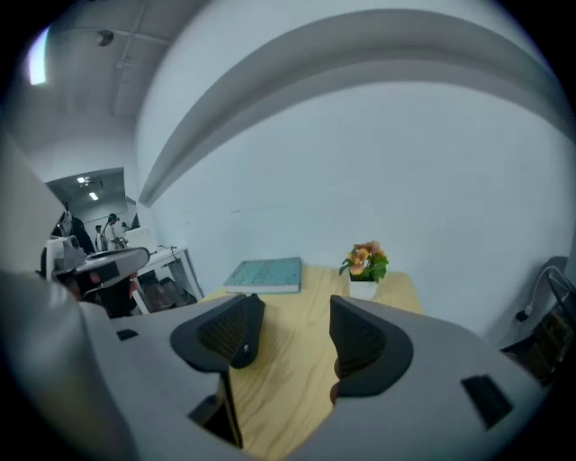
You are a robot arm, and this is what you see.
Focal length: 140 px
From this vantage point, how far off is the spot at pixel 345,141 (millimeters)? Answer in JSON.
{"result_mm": 360}

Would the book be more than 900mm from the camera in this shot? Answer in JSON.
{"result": false}

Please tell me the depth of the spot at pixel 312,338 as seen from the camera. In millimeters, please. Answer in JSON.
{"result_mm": 229}

